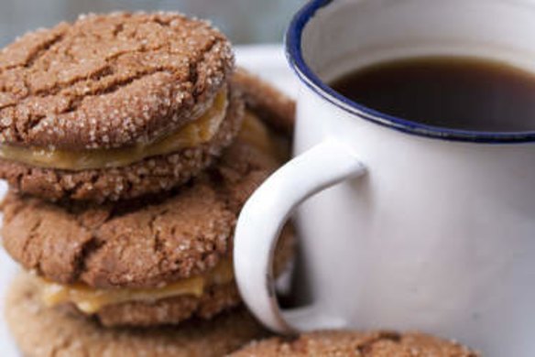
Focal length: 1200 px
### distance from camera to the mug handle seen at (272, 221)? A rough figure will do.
11 inches.

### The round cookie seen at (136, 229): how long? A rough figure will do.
3 inches.

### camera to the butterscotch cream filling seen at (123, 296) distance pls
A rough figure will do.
11 inches.

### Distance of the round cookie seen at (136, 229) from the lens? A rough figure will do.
11 inches.

